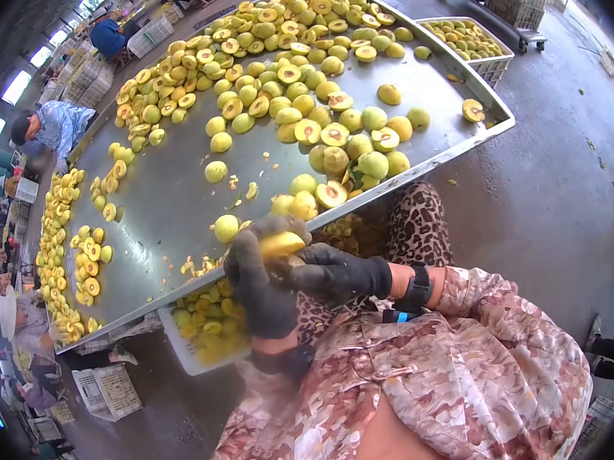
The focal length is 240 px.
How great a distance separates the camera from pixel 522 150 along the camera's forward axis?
2.573ft

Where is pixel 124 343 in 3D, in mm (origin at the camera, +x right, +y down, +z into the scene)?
(-1150, 725, 1040)

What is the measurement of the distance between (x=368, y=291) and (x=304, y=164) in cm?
33.9

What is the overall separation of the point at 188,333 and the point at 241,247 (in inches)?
27.27

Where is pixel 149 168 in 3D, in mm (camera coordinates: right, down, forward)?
(-524, -205, 647)

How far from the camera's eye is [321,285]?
27.3 cm

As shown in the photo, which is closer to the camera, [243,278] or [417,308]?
[243,278]

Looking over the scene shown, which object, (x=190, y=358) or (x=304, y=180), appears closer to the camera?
(x=304, y=180)

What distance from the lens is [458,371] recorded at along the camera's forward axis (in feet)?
0.451

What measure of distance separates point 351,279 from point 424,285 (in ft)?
0.343

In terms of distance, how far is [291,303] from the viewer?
0.287m

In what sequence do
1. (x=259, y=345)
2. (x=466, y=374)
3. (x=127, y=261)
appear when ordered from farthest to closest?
(x=127, y=261) → (x=259, y=345) → (x=466, y=374)

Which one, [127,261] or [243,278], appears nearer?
[243,278]

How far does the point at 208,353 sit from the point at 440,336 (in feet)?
2.494

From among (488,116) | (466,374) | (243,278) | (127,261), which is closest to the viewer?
(466,374)

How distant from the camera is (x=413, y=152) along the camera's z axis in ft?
1.575

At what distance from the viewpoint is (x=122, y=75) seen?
148.1 cm

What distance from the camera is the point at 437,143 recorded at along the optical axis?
478 mm

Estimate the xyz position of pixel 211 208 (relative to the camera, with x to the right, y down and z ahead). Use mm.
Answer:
(-239, -54, 560)

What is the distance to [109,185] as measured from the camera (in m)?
0.631

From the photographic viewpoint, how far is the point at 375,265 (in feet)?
0.961

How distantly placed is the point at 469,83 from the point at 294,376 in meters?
0.812

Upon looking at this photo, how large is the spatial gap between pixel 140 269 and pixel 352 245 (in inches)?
25.91
